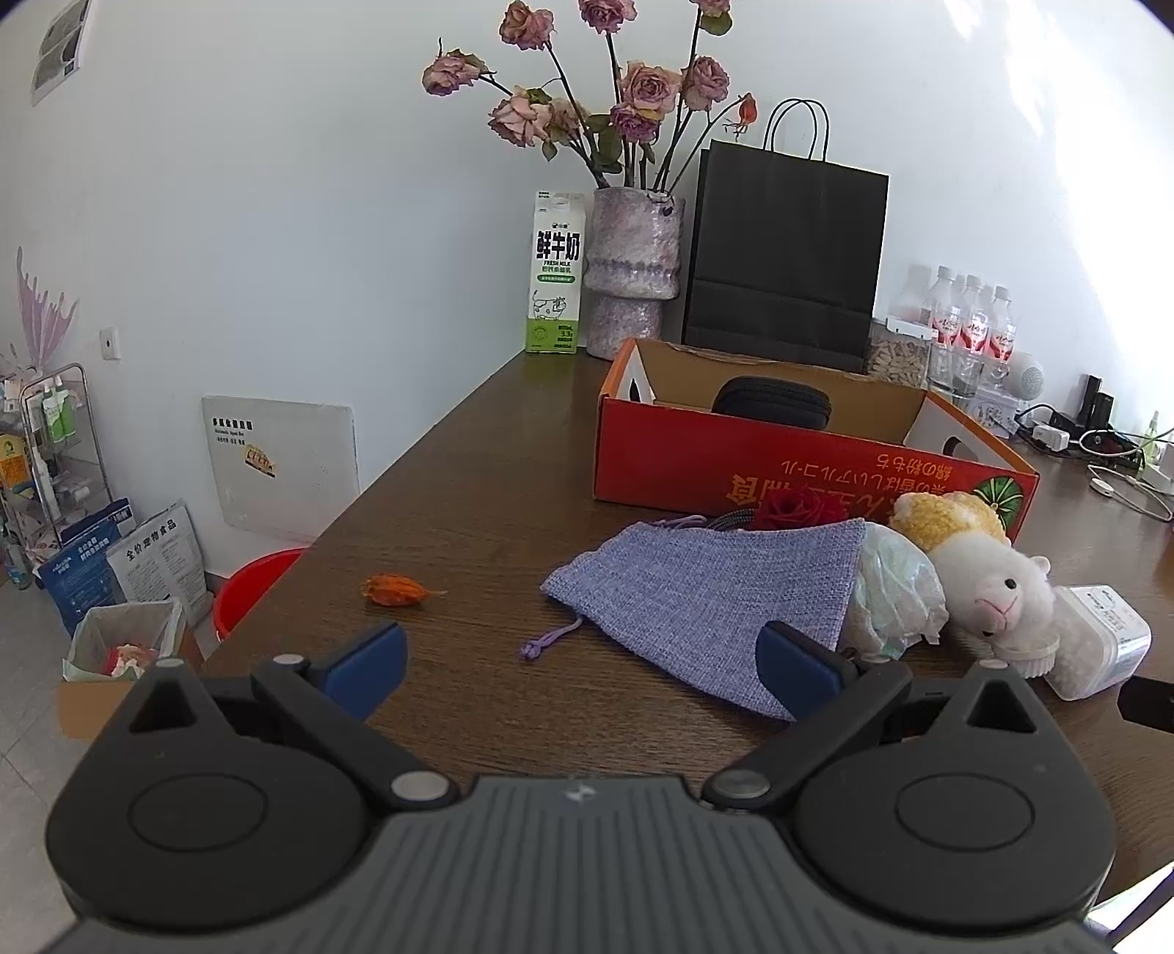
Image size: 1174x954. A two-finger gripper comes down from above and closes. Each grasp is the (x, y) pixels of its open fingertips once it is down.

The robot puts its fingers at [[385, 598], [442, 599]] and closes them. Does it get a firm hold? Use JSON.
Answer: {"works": false, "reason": "finger_hits_object"}

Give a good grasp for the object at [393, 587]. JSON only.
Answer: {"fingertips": [[336, 592], [460, 603]]}

